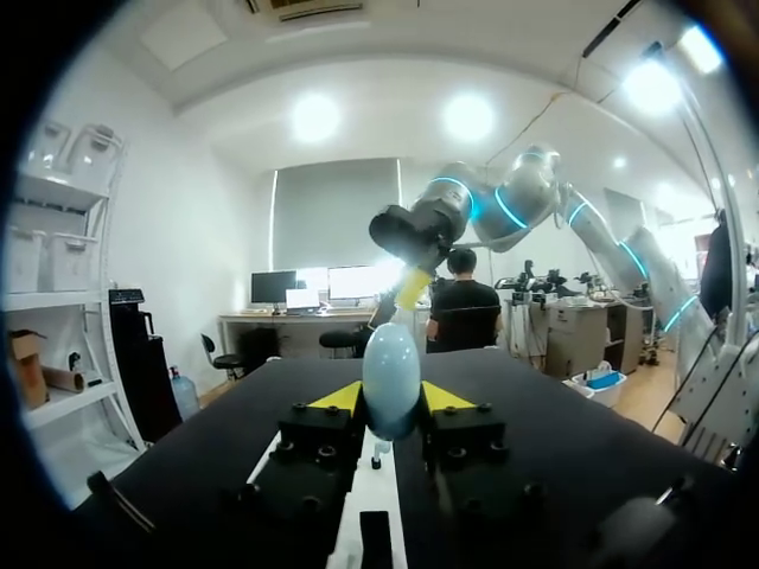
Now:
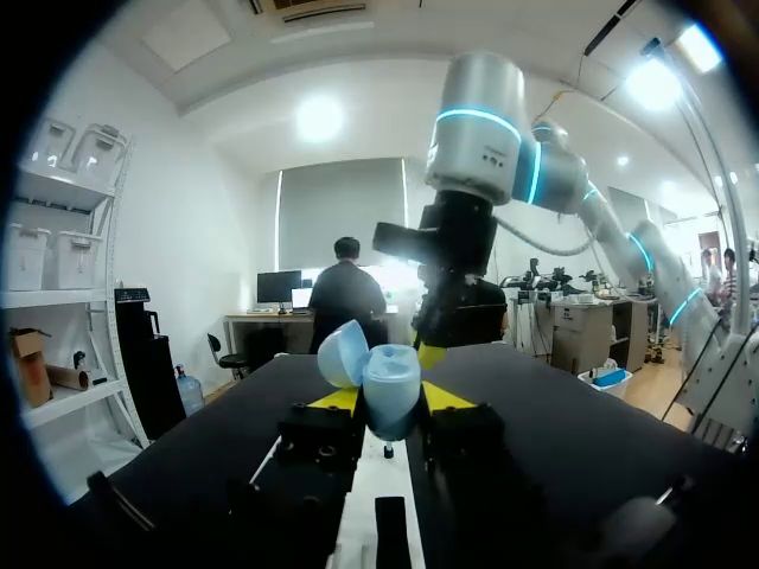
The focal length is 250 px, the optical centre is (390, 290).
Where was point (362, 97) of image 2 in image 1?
[358, 98]
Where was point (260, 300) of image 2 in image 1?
[254, 300]
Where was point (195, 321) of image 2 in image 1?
[189, 322]
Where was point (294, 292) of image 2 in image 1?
[289, 292]
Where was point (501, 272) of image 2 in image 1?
[495, 273]
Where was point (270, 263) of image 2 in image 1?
[265, 263]
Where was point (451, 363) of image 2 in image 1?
[443, 367]
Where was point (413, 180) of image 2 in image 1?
[408, 181]
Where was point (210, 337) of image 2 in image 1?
[204, 337]
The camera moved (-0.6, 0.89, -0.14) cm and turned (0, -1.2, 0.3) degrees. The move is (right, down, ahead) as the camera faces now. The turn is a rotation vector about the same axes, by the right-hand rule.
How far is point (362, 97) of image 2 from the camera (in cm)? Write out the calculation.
Match in image 1: (358, 98)
Lens distortion: too large to triangulate
Estimated depth: about 161.4 cm
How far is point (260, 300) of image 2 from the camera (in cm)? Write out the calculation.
Match in image 1: (254, 300)
Lens distortion: too large to triangulate
Estimated depth: about 244.2 cm
